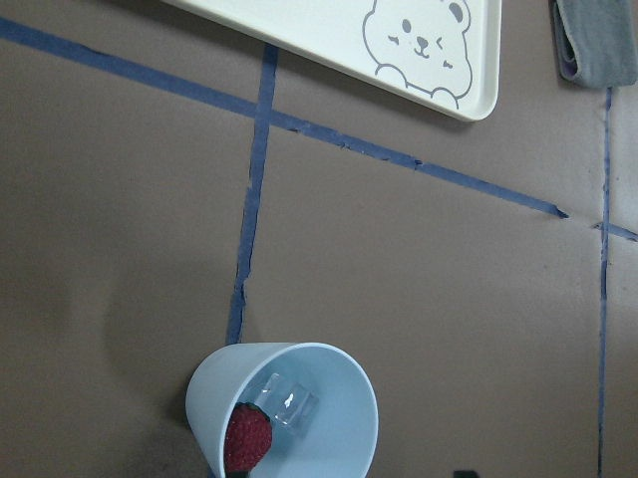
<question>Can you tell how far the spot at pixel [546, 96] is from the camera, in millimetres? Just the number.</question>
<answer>440</answer>
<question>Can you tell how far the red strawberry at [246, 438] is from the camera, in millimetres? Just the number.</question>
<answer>226</answer>
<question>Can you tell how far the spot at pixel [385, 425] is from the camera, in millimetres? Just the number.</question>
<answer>317</answer>
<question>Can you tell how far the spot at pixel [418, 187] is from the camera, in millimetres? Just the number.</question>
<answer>346</answer>
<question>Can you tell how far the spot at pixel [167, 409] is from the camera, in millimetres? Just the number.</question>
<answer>244</answer>
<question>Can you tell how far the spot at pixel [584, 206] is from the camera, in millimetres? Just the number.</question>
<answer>462</answer>
